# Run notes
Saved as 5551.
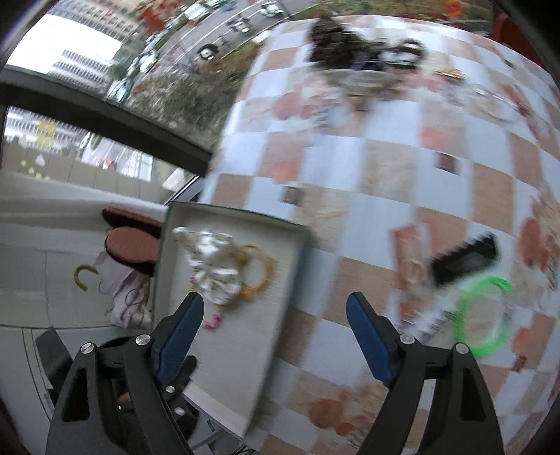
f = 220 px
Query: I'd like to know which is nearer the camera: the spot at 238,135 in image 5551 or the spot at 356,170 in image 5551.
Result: the spot at 356,170 in image 5551
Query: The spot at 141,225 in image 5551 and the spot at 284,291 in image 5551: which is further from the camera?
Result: the spot at 141,225 in image 5551
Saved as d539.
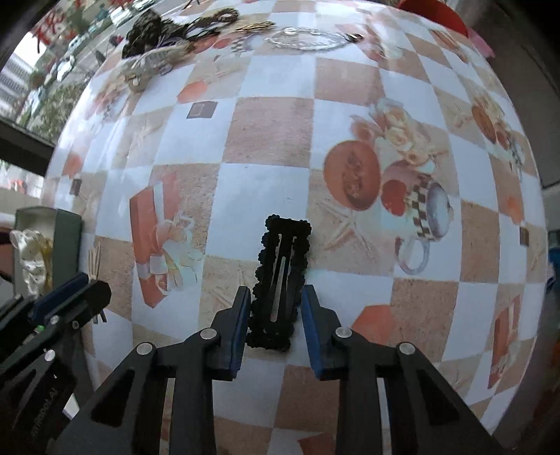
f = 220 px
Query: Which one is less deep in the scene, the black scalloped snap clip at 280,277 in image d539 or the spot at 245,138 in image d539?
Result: the black scalloped snap clip at 280,277 in image d539
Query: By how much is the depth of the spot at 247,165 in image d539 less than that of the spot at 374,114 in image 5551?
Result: 5.6 cm
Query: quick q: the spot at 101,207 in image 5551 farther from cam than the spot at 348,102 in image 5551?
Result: yes
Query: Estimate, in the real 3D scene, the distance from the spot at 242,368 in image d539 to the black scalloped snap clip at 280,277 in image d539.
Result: about 7.3 cm
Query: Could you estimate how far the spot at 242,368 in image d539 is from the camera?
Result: about 13.0 cm
